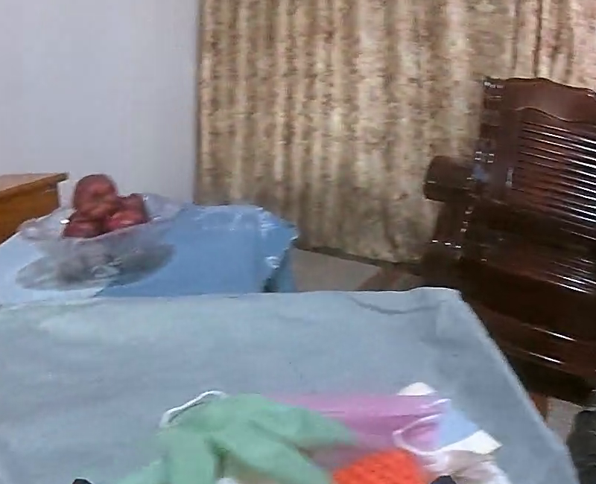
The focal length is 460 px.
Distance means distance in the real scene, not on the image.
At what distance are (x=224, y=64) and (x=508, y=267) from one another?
1.867 meters

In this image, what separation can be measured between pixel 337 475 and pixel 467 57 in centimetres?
201.0

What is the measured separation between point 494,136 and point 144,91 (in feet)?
5.384

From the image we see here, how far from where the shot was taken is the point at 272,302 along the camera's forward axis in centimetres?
51.0

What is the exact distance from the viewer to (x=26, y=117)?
1604 millimetres

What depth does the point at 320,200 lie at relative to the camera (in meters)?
2.354

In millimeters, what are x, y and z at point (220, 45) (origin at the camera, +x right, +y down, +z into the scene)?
(-403, -1128, 2388)

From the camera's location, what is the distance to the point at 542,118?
1625mm

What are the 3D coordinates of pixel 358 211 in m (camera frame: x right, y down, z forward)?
(0.302, -0.157, 2.280)

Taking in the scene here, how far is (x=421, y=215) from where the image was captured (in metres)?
2.149

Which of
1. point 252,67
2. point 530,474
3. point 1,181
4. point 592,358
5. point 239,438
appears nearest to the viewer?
point 239,438

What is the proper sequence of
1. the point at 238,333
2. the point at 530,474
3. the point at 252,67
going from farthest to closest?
the point at 252,67 > the point at 238,333 > the point at 530,474

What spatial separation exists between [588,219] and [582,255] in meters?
0.155

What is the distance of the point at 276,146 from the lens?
94.00 inches

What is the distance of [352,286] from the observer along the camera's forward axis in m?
1.936

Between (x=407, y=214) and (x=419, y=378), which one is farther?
(x=407, y=214)

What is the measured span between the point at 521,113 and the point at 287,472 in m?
1.852

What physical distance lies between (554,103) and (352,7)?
3.373 feet

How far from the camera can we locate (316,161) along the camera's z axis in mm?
2316

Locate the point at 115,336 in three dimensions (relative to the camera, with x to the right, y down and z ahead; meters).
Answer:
(-0.199, 0.098, 0.462)

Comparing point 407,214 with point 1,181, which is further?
point 407,214

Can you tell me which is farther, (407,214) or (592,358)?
(407,214)

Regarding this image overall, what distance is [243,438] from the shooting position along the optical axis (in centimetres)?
21.5
